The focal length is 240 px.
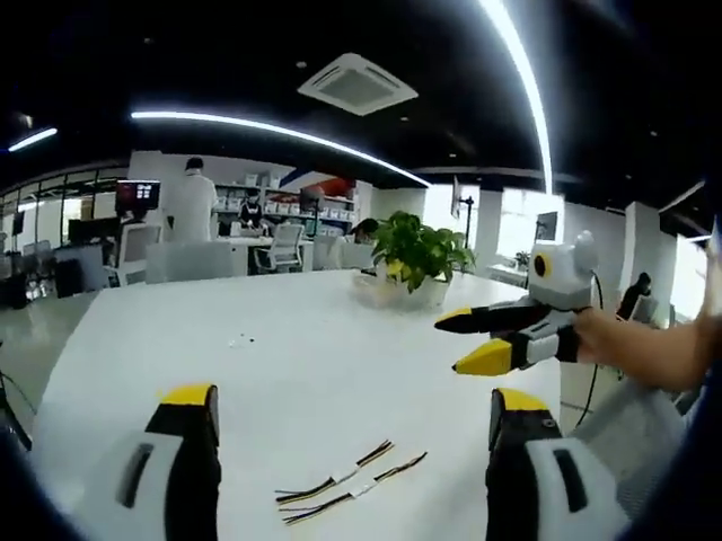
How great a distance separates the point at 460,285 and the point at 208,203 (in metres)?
2.306

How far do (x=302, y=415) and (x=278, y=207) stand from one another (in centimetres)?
560.4

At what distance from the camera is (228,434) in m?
0.223

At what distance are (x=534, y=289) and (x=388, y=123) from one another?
4068mm

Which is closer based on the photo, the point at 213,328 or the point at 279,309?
the point at 213,328

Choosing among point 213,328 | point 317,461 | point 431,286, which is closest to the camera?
point 317,461

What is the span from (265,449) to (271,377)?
0.158 m

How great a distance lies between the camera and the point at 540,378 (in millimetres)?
386

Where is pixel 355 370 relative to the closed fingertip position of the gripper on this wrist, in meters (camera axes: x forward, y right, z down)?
(0.300, -0.003, 0.118)

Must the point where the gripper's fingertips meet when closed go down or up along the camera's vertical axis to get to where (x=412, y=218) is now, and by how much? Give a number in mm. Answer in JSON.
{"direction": "up", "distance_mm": 283}

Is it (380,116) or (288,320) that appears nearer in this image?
(288,320)

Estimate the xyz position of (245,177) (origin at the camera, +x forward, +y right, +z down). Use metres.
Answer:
(4.746, -2.640, -2.389)

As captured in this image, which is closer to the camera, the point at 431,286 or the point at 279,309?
the point at 279,309

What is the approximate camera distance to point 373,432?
10.77 inches

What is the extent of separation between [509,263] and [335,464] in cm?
460.0

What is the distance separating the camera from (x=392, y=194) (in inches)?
258.75

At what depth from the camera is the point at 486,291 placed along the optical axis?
1261 millimetres

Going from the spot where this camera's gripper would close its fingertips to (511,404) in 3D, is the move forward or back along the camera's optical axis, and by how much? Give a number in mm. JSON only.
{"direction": "back", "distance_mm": 44}

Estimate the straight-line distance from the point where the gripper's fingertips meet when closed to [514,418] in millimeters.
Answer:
86

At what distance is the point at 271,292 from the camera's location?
2.763ft

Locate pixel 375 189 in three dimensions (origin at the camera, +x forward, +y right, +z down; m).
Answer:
(6.874, 0.491, -2.733)

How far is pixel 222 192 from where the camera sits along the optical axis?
14.499ft

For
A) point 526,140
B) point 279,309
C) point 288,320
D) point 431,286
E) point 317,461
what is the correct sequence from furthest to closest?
1. point 526,140
2. point 431,286
3. point 279,309
4. point 288,320
5. point 317,461

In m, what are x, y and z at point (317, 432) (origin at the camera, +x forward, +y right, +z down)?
(0.263, -0.054, 0.198)

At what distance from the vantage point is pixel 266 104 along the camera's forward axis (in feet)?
8.831

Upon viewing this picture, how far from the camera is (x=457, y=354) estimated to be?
1.676 feet

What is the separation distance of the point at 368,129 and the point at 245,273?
3.164 meters
